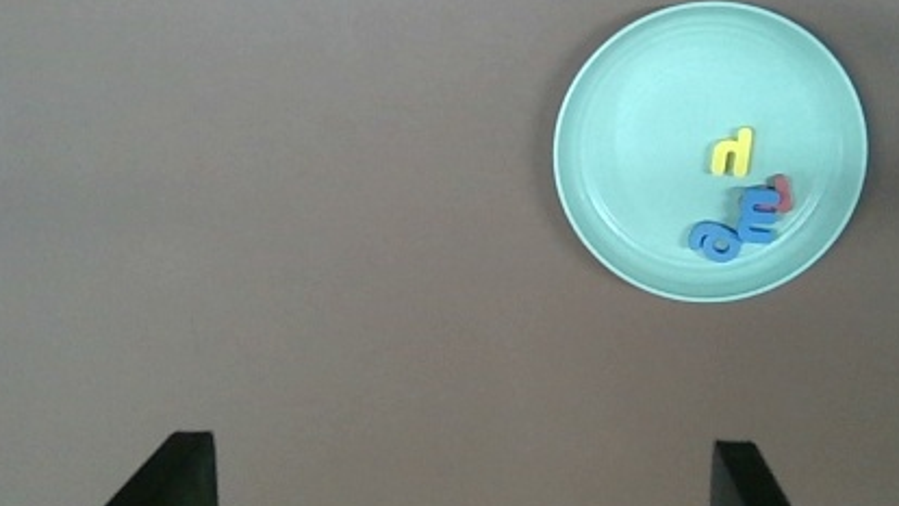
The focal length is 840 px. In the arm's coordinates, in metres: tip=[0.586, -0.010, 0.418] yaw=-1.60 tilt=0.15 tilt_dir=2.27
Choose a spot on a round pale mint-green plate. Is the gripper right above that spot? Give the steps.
Round pale mint-green plate: pixel (624, 220)
Where the gripper would land: (574, 140)
Gap right in the picture ≈ 0.034 m
Gap up in the picture ≈ -0.059 m
Picture right, in the arm's axes = (cos(yaw), sin(yaw)) = (cos(-1.60), sin(-1.60)) = (-0.029, -1.000)
Picture up, in the arm's axes = (-sin(yaw), cos(yaw)) = (1.000, -0.029)
Move = gap right * picture right + gap up * picture up = 0.034 * (-0.029, -1.000) + (-0.059) * (1.000, -0.029) = (-0.060, -0.032) m
New position = tip + move = (0.586, -0.010) + (-0.060, -0.032) = (0.526, -0.042) m
Length of the move = sqrt((-0.060)^2 + (-0.032)^2) = 0.068 m
Lined up (within 0.02 m)? 0.068 >= 0.02, so no
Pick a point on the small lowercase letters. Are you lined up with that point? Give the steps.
Small lowercase letters: pixel (752, 203)
Where the gripper would land: (574, 140)
Gap right in the picture ≈ 0.117 m
Gap up in the picture ≈ -0.043 m
Picture right, in the arm's axes = (cos(yaw), sin(yaw)) = (cos(-1.60), sin(-1.60)) = (-0.029, -1.000)
Picture up, in the arm's axes = (-sin(yaw), cos(yaw)) = (1.000, -0.029)
Move = gap right * picture right + gap up * picture up = 0.117 * (-0.029, -1.000) + (-0.043) * (1.000, -0.029) = (-0.046, -0.116) m
New position = tip + move = (0.586, -0.010) + (-0.046, -0.116) = (0.540, -0.126) m
Length of the move = sqrt((-0.046)^2 + (-0.116)^2) = 0.125 m
Lined up (within 0.02 m)? 0.125 >= 0.02, so no
